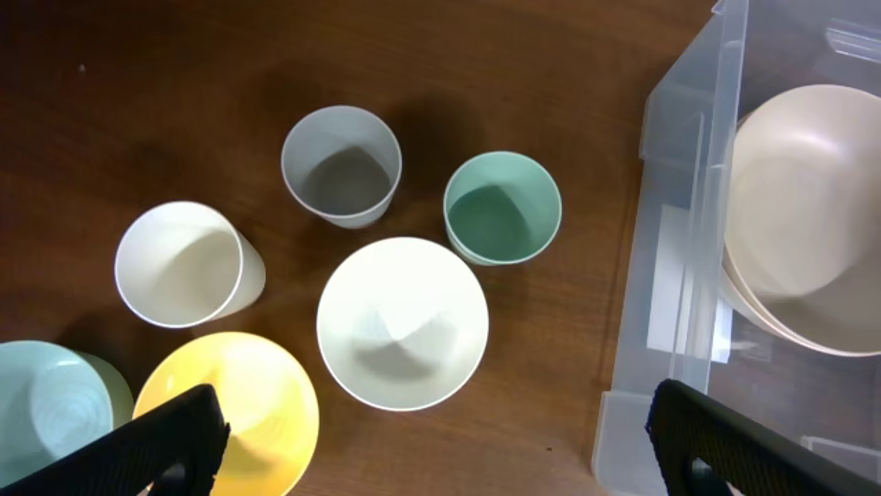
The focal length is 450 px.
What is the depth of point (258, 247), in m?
0.362
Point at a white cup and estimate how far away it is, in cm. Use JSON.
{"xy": [190, 270], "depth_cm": 34.2}
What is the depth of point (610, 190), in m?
0.393
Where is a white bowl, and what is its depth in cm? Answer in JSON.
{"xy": [402, 307], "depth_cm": 35.8}
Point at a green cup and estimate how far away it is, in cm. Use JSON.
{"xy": [503, 204], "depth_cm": 37.0}
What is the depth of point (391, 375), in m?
0.342
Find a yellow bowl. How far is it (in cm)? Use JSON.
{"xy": [234, 360], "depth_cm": 33.6}
